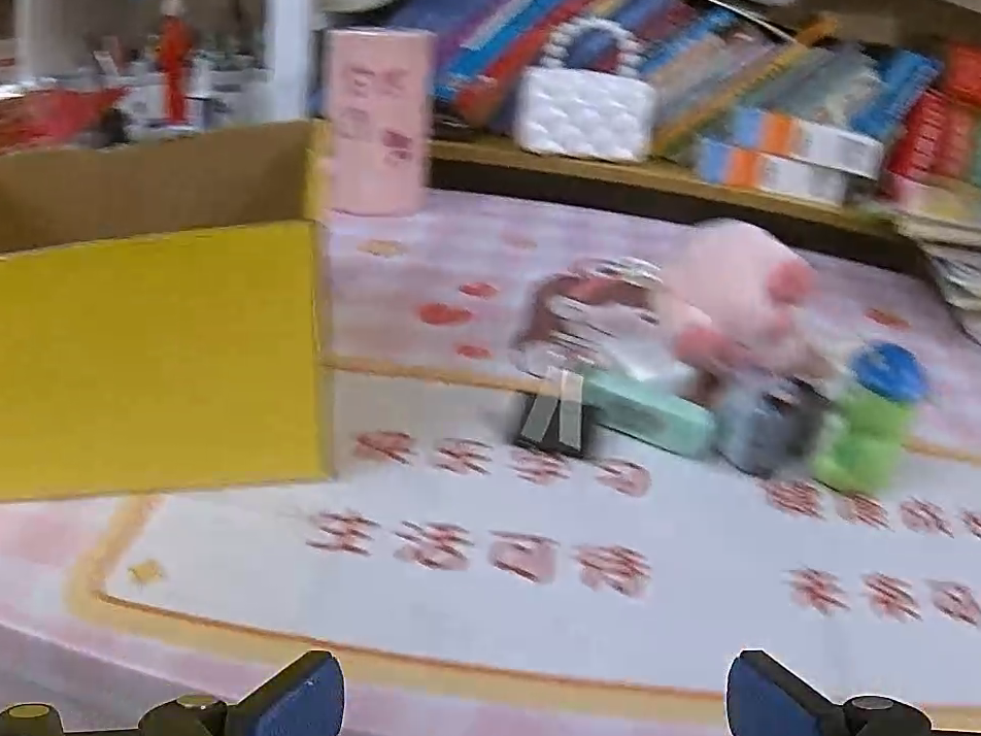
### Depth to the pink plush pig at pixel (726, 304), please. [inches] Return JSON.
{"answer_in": 14.5}

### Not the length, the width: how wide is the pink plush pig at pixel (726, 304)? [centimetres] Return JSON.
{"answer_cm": 7.7}

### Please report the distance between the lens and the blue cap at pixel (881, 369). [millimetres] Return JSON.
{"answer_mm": 331}

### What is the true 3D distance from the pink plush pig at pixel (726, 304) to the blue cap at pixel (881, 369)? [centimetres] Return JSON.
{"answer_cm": 8.4}

